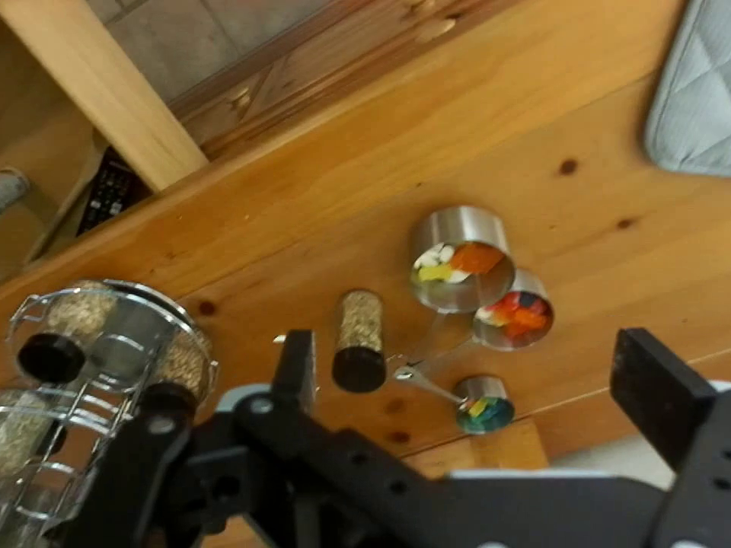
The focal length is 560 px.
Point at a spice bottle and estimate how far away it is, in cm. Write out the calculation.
Position in the image: (360, 360)
Opposite edges: (337, 340), (382, 340)
Apparent size = 382 - 337 = 45 px
True size ≈ 3.7 cm
Depth = focal length × true size / apparent size = 560 × 3.7 / 45 = 46.0 cm
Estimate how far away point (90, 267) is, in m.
0.497
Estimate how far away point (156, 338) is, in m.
0.508
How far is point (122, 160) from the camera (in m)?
0.682
